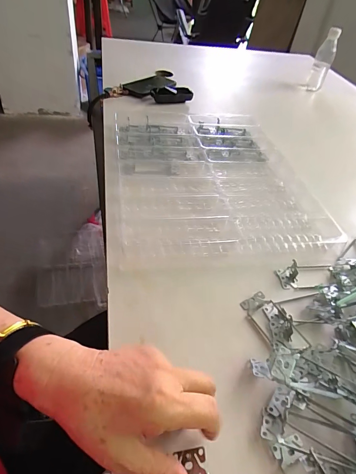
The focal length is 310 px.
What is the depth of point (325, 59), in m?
0.942
